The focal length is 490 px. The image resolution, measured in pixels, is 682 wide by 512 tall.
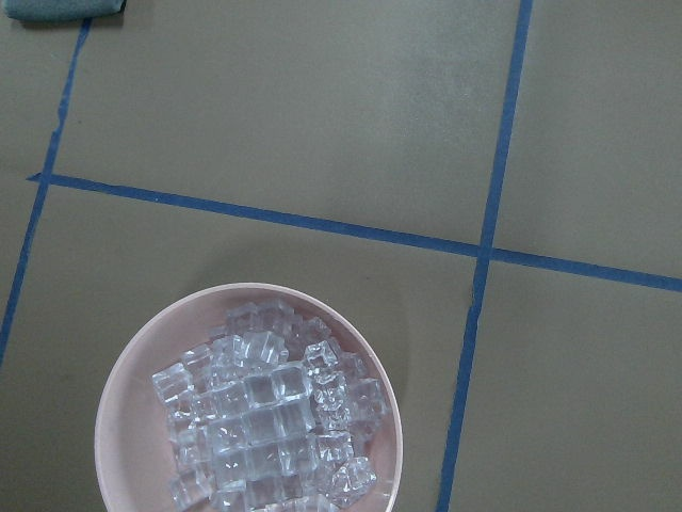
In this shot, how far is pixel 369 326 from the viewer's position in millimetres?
407

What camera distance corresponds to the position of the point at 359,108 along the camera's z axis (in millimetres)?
431

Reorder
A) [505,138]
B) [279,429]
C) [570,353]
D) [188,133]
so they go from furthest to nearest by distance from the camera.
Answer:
1. [188,133]
2. [505,138]
3. [570,353]
4. [279,429]

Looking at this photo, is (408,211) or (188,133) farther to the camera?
(188,133)

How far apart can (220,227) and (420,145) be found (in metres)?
0.19

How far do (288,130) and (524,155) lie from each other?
203 mm

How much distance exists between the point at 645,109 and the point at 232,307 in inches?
14.39

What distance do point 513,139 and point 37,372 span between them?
461 mm

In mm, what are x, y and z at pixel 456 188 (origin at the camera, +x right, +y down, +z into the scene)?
(96, -55, 412)

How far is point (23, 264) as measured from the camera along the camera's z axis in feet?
1.49

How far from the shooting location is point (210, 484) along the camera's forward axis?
1.187 feet

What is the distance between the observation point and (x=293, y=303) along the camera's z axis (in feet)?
1.14

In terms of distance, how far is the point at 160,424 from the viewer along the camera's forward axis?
1.229ft

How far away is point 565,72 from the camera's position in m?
0.41

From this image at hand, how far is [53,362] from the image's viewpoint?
1.435ft

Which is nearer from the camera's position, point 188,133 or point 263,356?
point 263,356

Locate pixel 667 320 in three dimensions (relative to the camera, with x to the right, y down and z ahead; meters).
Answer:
(0.252, 0.051, 0.381)

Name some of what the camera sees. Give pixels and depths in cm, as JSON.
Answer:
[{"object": "pink bowl", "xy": [127, 368], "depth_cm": 33.6}, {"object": "ice", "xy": [266, 421], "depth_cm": 35.0}]
